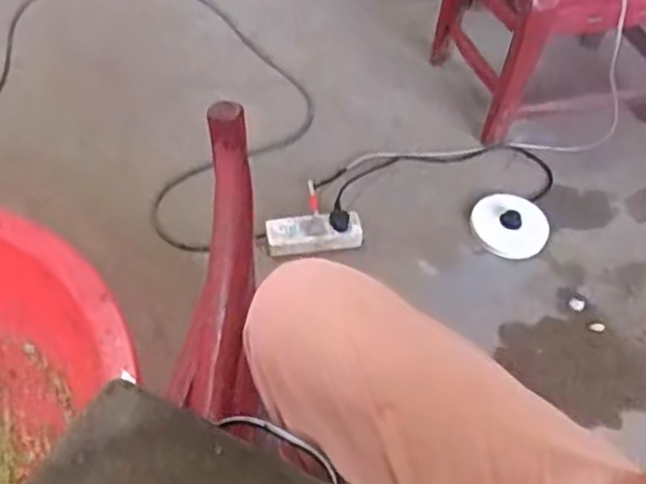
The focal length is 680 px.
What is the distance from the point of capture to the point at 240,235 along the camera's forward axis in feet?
2.041

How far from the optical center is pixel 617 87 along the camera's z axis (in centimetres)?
123.7

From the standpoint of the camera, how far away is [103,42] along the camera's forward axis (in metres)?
1.318

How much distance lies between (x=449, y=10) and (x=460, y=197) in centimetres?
36.2

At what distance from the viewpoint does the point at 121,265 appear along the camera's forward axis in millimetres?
1055

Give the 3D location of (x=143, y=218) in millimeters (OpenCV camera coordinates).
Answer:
(-299, -40, 1137)

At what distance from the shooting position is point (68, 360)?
900 mm

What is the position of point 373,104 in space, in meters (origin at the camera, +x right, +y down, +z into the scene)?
(0.094, -0.255, 1.267)

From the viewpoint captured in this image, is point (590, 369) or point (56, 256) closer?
point (56, 256)

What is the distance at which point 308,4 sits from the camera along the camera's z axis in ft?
4.507

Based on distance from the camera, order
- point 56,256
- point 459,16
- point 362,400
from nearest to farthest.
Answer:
point 362,400
point 56,256
point 459,16

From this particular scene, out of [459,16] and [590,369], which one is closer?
[590,369]

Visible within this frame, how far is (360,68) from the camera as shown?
126.6cm

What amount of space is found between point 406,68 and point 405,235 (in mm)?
388

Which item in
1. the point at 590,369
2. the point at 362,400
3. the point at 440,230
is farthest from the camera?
the point at 440,230

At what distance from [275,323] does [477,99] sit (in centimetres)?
88.5

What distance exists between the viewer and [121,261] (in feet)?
3.472

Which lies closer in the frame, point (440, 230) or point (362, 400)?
point (362, 400)

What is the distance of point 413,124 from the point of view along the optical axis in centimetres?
126.6

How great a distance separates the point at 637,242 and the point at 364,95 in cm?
53.7

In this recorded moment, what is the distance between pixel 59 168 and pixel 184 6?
43.4 cm

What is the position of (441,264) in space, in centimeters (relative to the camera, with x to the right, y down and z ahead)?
(18.6, 3.6, 107.2)

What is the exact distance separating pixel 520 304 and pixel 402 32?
699 millimetres
